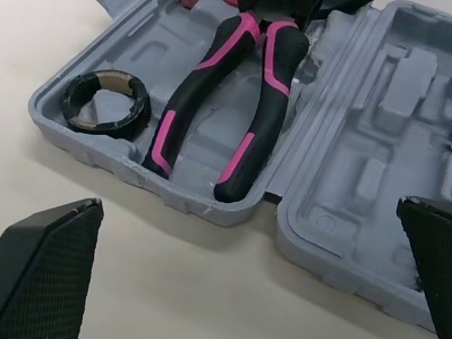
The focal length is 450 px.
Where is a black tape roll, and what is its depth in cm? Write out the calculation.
Pixel: (78, 94)
Endpoints: (62, 95), (149, 109)
Size in the image = sqrt((149 - 62)**2 + (109 - 95)**2) = 88 px
True size ~ 4.3 cm
Distance = focal length * true size / size in the image = 450 * 4.3 / 88 = 22.0 cm
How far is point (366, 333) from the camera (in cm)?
16.4
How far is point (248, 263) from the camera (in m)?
0.179
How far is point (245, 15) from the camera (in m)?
0.230
